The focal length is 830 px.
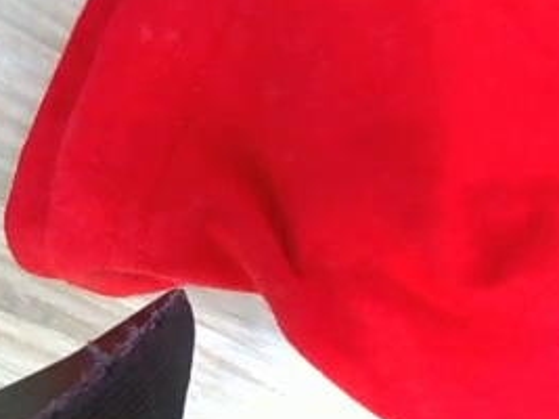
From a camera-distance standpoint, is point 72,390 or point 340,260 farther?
point 340,260

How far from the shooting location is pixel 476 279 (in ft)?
0.662

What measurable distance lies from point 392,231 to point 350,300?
0.065 feet

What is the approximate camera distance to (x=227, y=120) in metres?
0.188

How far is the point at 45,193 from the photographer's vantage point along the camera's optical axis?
0.616 feet

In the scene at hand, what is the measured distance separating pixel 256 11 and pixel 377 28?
2.7cm

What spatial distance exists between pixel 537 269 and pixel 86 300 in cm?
10.9

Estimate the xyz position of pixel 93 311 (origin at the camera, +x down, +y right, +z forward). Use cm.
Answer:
(2.3, -4.2, 19.8)

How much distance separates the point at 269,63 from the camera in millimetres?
186

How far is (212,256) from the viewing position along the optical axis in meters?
0.194

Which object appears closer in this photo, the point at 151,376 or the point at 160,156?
the point at 151,376

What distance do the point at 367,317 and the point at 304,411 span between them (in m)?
0.030

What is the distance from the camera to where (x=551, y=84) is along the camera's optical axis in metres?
0.193

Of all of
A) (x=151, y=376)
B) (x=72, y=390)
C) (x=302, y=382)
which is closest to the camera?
(x=72, y=390)

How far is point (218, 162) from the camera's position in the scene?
0.190 m

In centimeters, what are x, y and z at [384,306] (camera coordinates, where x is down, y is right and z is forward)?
(2.4, 2.6, 20.2)

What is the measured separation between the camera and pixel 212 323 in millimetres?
202

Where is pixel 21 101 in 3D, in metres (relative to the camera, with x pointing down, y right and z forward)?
(-0.023, -0.054, 0.185)

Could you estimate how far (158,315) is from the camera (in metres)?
0.137

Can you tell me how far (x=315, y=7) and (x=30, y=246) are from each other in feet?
0.269

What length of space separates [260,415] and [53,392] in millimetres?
113

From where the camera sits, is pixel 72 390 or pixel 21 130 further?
pixel 21 130

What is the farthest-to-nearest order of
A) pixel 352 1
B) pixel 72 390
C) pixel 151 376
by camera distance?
pixel 352 1 → pixel 151 376 → pixel 72 390
